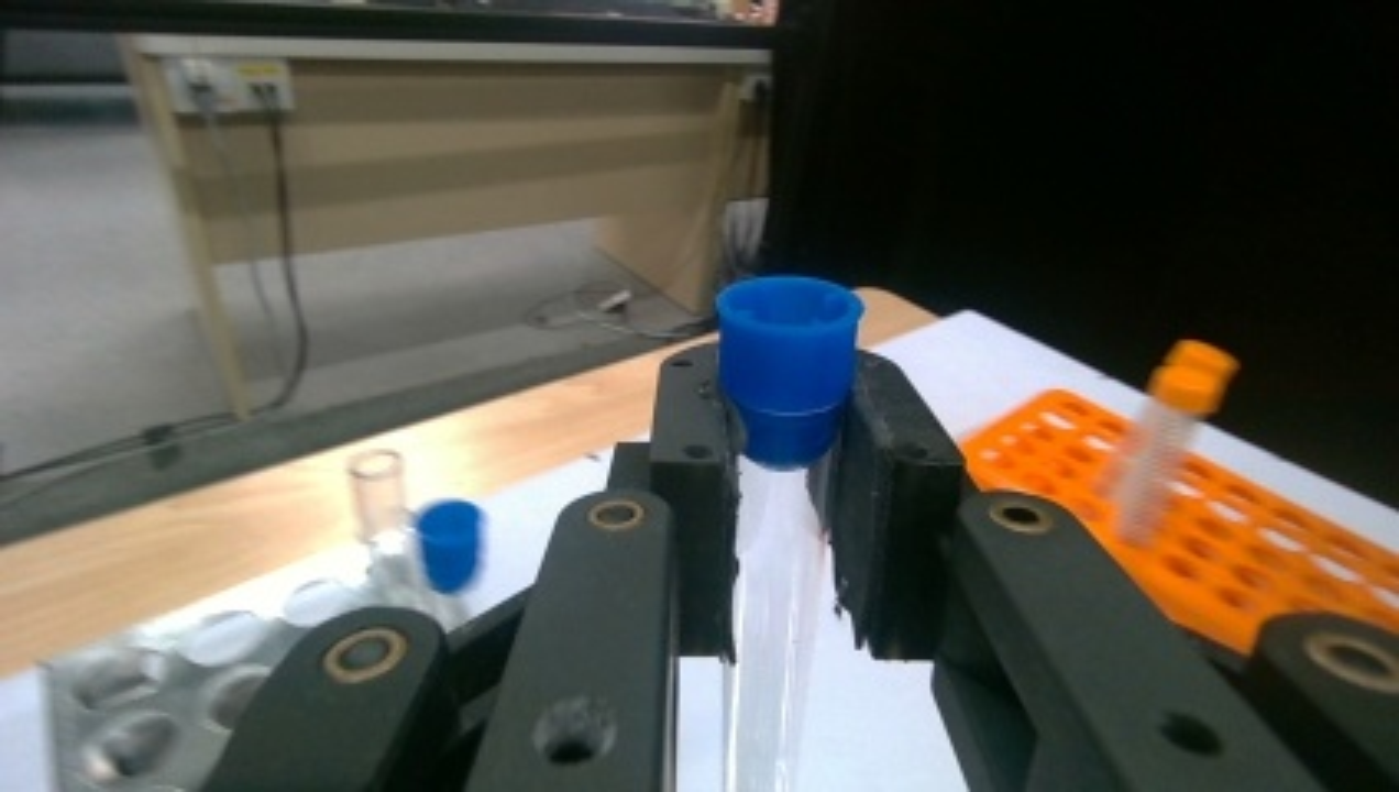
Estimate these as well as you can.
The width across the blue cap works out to 1.7 centimeters.
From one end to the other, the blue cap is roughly 2.5 centimeters.
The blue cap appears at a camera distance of 8.7 centimeters.
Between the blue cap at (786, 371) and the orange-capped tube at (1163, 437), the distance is 27.4 centimeters.
